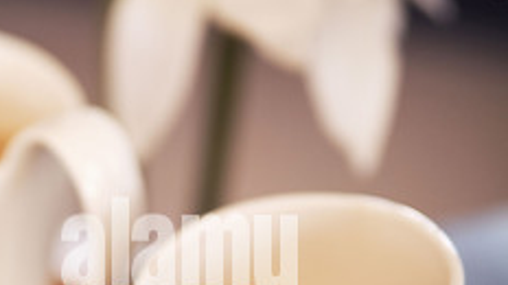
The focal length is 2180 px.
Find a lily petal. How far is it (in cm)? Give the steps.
Pixel: (358, 75)
Edges: (353, 167), (362, 1)
Apparent size = sqrt((362 - 353)**2 + (167 - 1)**2) = 166 px
Real size ~ 5.2 cm
Distance = focal length * real size / apparent size = 2180 * 5.2 / 166 = 68.3 cm
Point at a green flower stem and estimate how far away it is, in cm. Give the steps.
Pixel: (220, 119)
Edges: (204, 213), (231, 33)
Apparent size = sqrt((231 - 204)**2 + (213 - 33)**2) = 182 px
Real size ~ 6.0 cm
Distance = focal length * real size / apparent size = 2180 * 6.0 / 182 = 71.9 cm
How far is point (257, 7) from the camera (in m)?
0.657
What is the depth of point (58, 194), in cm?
65.5
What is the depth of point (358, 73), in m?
0.678
